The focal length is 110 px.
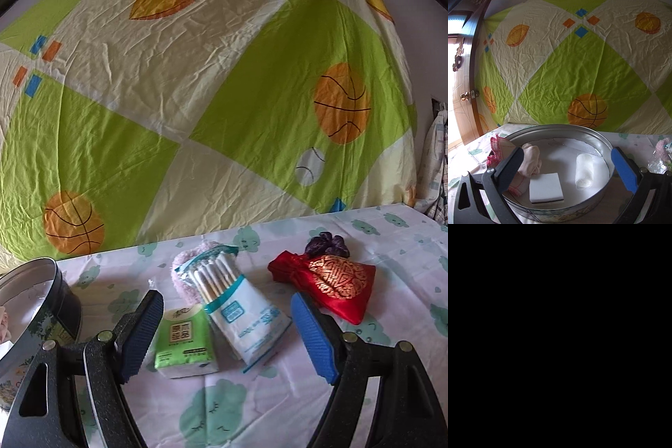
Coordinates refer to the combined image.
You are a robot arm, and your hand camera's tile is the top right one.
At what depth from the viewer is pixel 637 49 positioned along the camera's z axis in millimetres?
235

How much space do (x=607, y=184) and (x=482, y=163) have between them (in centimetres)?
32.2

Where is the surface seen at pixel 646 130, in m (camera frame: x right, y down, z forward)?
(0.352, 0.072, 0.321)

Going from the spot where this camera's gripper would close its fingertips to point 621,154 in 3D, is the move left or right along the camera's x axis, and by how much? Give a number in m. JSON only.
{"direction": "right", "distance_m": 0.051}

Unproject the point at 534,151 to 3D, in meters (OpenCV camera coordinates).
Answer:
(-0.058, 0.089, 0.221)

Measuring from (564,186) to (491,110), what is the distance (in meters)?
0.622

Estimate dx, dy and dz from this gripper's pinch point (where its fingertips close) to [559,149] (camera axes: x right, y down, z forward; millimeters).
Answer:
(-10, 68, 172)

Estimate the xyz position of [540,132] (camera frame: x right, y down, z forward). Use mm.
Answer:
(-65, 67, 333)

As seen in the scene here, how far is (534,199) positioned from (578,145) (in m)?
0.211

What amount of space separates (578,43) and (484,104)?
0.718 m

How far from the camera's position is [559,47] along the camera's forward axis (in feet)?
1.081

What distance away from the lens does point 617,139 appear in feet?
1.075

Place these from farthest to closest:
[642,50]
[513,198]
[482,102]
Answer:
[482,102]
[642,50]
[513,198]

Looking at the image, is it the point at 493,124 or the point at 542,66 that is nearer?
the point at 542,66

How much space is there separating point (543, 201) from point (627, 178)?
0.421 feet

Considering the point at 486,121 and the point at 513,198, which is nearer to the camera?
the point at 513,198

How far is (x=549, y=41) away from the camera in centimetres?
33.3

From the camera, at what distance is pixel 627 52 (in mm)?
253

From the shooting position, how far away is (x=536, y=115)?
0.450 metres

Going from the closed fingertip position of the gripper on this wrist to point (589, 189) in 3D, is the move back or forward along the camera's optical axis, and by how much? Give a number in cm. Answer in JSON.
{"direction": "forward", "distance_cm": 2.1}

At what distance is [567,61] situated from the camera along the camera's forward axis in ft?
1.095

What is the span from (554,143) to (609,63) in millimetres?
316

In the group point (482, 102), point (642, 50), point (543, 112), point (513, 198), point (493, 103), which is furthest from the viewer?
point (482, 102)

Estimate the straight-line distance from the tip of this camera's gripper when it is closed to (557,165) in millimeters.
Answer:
138

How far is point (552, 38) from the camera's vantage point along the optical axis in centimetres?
32.6

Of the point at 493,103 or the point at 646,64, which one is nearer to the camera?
the point at 646,64

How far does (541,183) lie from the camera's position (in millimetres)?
147
